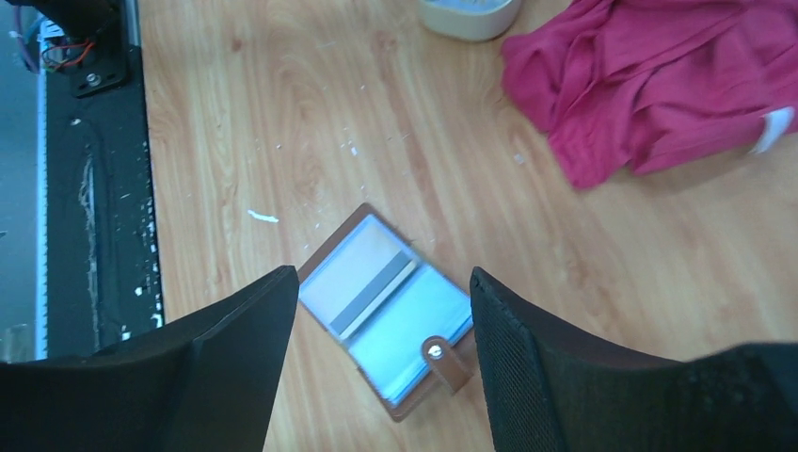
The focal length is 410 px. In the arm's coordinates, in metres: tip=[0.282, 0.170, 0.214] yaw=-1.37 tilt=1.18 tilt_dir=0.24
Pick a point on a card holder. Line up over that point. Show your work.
Card holder: pixel (380, 298)
Spot straight below the gripper: (413, 317)
Gap right in the image ~ -0.028 m
Gap up in the image ~ 0.015 m
Image right, in the arm's axes = (cos(yaw), sin(yaw)) = (cos(-1.37), sin(-1.37)) = (0.199, -0.980)
Image up, in the arm's axes = (-sin(yaw), cos(yaw)) = (0.980, 0.199)
Move = gap right * image right + gap up * image up = -0.028 * (0.199, -0.980) + 0.015 * (0.980, 0.199) = (0.009, 0.030) m
Target = tip + move = (0.282, 0.170) + (0.009, 0.030) = (0.291, 0.200) m
Length of the move = sqrt(0.009**2 + 0.030**2) = 0.031 m
Lined up already (within 0.02 m)? 0.031 >= 0.02, so no
